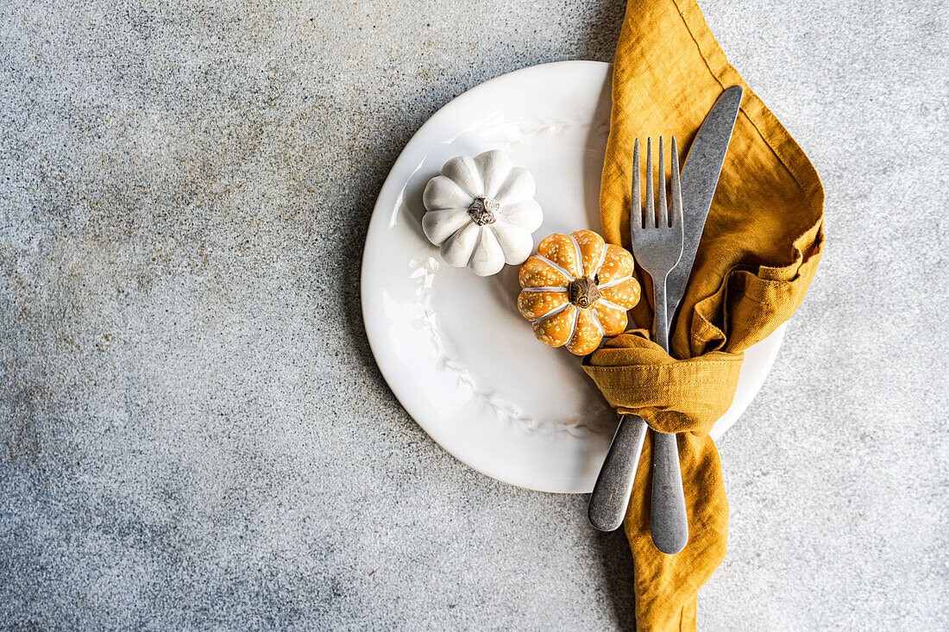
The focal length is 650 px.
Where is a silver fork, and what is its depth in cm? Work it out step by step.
Location: (658, 265)
Edges: (650, 140), (670, 553)
Size in pixels = √((670 - 650)² + (553 - 140)²) = 413 px
True size ≈ 20.0 cm
Depth = focal length × true size / size in pixels = 650 × 20.0 / 413 = 31.5 cm
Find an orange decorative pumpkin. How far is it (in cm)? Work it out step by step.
Location: (577, 290)
Edges: (539, 340), (613, 245)
Size in pixels = √((613 - 539)² + (340 - 245)²) = 120 px
True size ≈ 5.6 cm
Depth = focal length × true size / size in pixels = 650 × 5.6 / 120 = 30.3 cm
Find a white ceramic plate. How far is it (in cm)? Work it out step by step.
Location: (480, 316)
Edges: (499, 77), (505, 479)
Size in pixels = √((505 - 499)² + (479 - 77)²) = 402 px
True size ≈ 20.4 cm
Depth = focal length × true size / size in pixels = 650 × 20.4 / 402 = 33.0 cm
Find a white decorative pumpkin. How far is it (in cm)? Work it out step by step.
Location: (482, 213)
Edges: (465, 156), (499, 271)
Size in pixels = √((499 - 465)² + (271 - 156)²) = 120 px
True size ≈ 5.6 cm
Depth = focal length × true size / size in pixels = 650 × 5.6 / 120 = 30.3 cm
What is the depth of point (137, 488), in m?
0.345
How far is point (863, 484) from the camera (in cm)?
35.5
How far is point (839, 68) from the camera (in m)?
0.351
